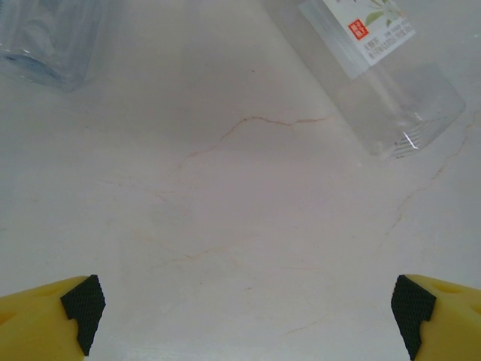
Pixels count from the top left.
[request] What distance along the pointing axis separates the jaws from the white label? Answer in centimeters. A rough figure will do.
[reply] 16
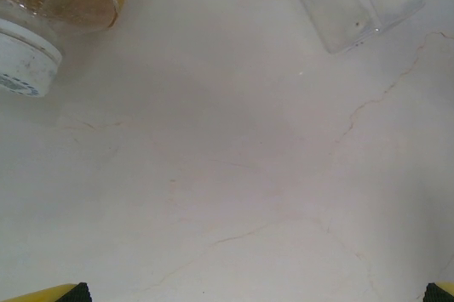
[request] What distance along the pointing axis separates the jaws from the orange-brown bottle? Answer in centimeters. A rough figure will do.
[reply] 7
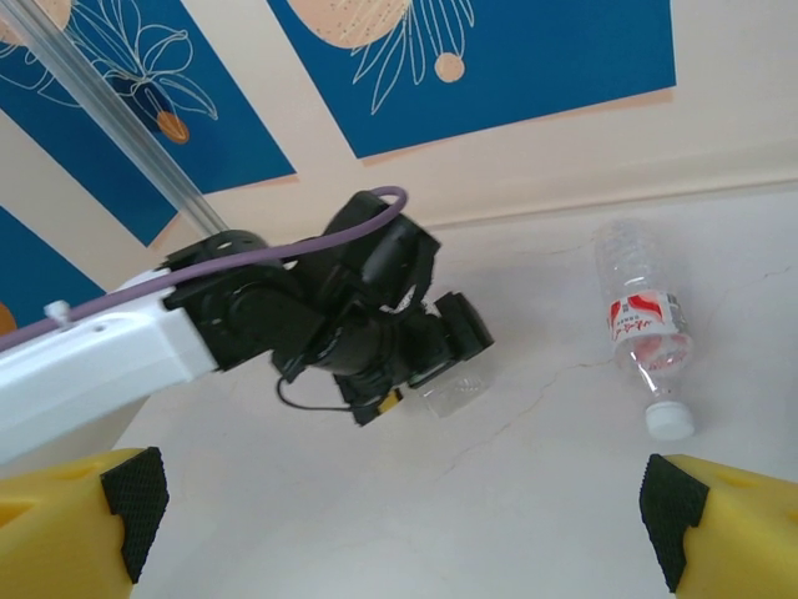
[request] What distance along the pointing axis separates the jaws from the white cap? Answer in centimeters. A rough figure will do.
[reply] 22
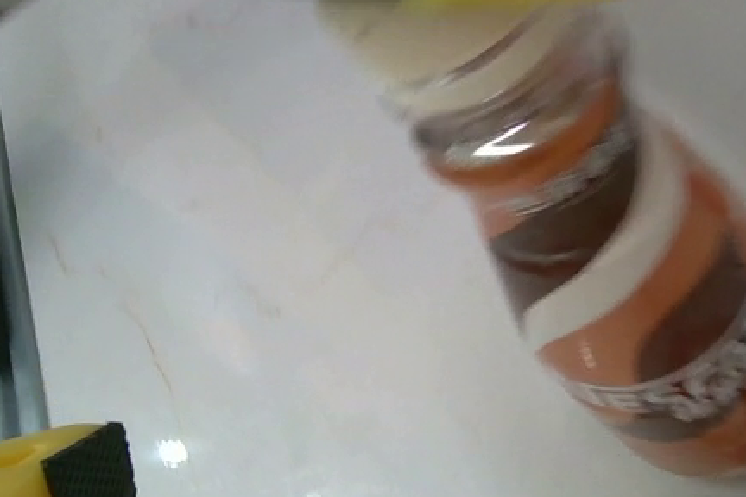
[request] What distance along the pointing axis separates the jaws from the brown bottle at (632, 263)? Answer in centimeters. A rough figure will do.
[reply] 3
